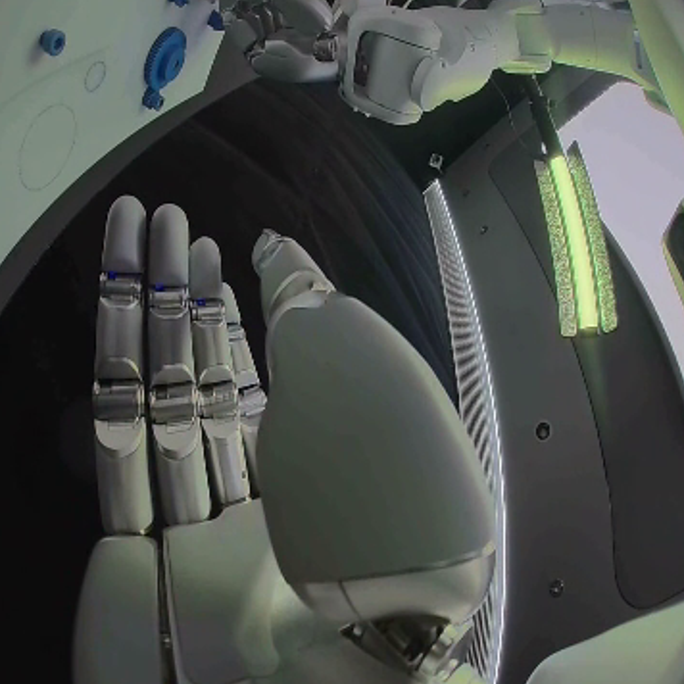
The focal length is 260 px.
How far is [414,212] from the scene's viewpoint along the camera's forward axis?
2217mm

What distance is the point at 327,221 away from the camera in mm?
1086

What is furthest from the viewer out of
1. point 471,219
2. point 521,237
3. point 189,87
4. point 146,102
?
point 471,219

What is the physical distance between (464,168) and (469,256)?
1048mm

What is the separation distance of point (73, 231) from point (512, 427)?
1.765m

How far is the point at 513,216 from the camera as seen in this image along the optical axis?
1.750 metres

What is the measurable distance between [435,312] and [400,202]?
78.1 cm

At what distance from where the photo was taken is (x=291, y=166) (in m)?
0.989

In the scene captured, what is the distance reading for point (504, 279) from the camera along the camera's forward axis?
167.6 cm

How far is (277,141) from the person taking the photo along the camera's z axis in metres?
0.965

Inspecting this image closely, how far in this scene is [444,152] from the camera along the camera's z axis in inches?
100.34

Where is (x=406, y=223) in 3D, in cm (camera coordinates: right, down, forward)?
(51.1, -72.1, 191.6)

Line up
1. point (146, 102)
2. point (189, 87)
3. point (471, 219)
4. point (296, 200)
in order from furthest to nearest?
point (471, 219) > point (296, 200) > point (189, 87) > point (146, 102)

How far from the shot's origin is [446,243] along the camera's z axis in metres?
2.279

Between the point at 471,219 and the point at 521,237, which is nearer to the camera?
the point at 521,237

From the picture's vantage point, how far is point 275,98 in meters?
1.081

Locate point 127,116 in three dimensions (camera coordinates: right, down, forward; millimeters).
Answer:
(-230, -210, 182)

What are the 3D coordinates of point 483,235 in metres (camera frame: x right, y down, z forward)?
(1.199, -0.698, 1.969)

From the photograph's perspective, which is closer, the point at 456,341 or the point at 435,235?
the point at 456,341

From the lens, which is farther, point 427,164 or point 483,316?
point 427,164

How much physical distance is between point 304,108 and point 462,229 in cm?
162.0

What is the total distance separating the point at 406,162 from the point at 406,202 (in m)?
0.843

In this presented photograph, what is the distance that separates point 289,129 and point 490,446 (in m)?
1.706
